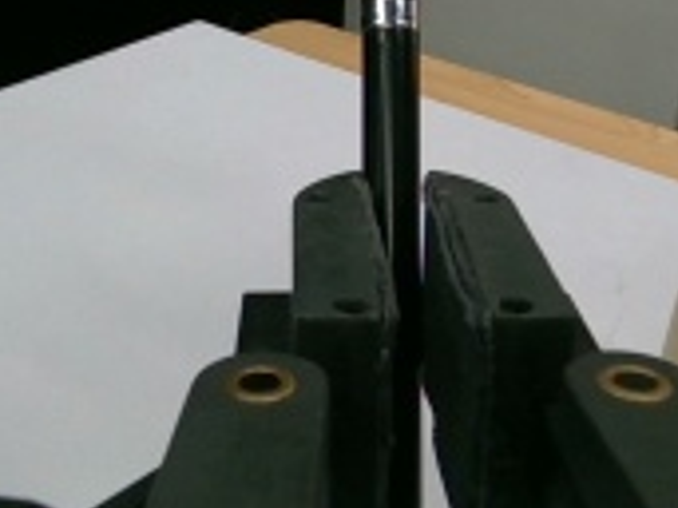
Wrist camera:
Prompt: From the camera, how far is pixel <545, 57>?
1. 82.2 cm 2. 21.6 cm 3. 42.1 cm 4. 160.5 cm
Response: 4

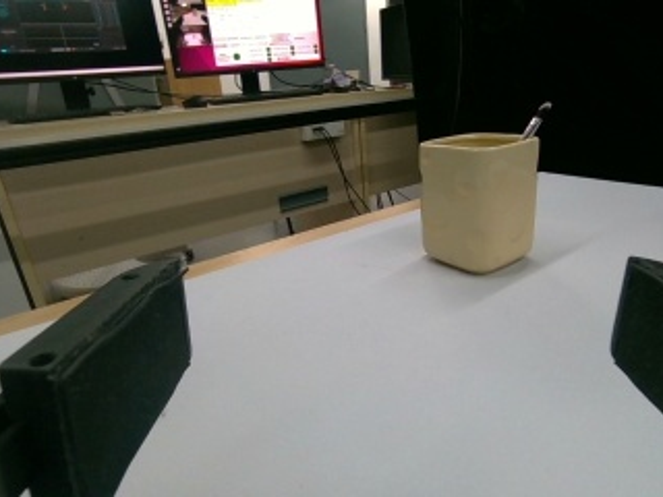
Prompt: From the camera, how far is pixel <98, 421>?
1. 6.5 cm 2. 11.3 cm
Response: 1

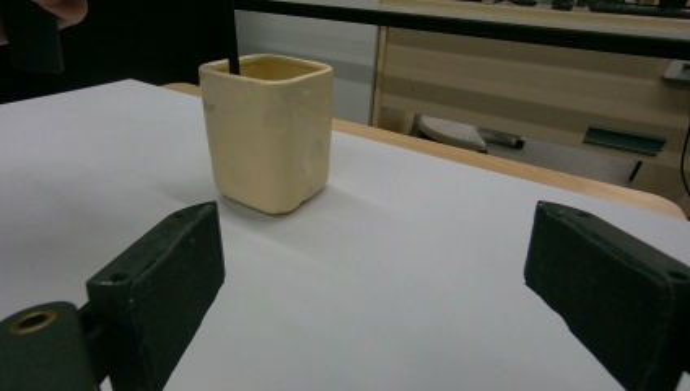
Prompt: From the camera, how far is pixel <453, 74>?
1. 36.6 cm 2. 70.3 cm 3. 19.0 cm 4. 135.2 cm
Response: 4

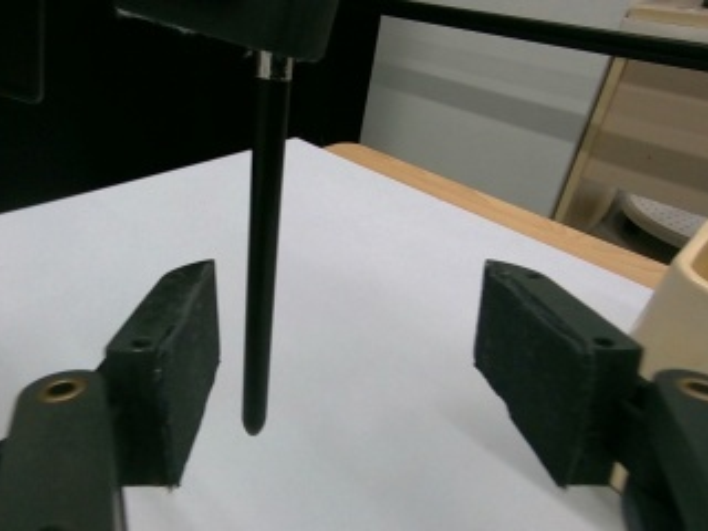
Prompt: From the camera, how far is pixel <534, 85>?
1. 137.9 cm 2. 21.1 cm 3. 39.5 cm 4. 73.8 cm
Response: 1

